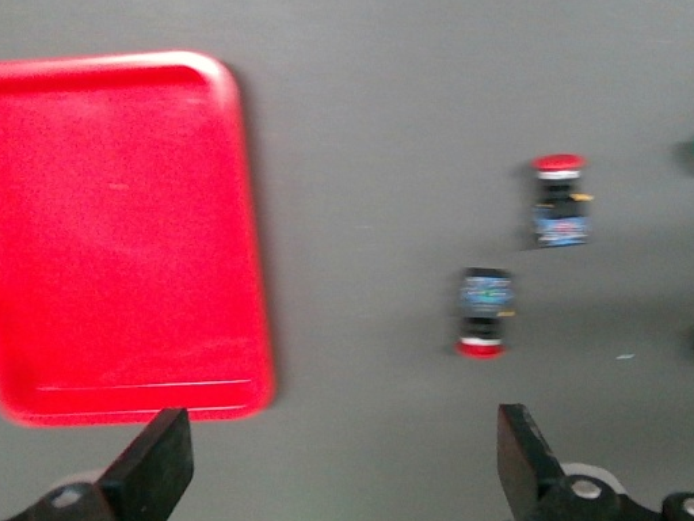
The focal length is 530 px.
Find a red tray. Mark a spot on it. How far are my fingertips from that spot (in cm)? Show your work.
Where the fingertips would meet: pixel (346, 440), depth ≈ 16.4 cm
Red tray: pixel (105, 238), depth ≈ 48.2 cm
Forward = object depth - fingertip depth = 48.2 - 16.4 = 31.8 cm
Right of the fingertips ≈ -24.3 cm
Down from the fingertips ≈ -6.6 cm
Distance = √(forward² + right² + down²) = √(31.8² + (-24.3)² + (-6.6)²) = 40.6 cm
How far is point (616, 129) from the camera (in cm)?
45.3
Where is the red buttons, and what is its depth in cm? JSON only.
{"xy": [485, 312], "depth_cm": 46.8}
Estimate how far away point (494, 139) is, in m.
0.46
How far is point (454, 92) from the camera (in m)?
0.45
